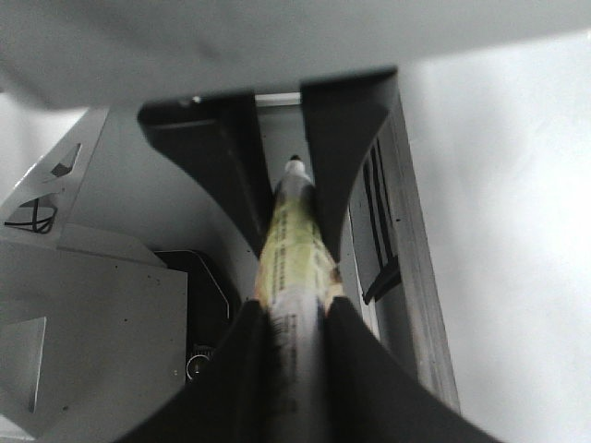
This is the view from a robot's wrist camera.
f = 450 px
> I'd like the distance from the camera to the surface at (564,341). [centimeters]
About 20.4 cm
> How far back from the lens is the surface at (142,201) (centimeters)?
About 119.7 cm
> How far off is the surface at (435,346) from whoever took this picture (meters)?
About 0.249 m
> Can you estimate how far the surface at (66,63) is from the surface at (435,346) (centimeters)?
About 23.1 cm
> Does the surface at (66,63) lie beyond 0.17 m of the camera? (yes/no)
No
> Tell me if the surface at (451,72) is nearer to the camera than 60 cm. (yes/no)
Yes
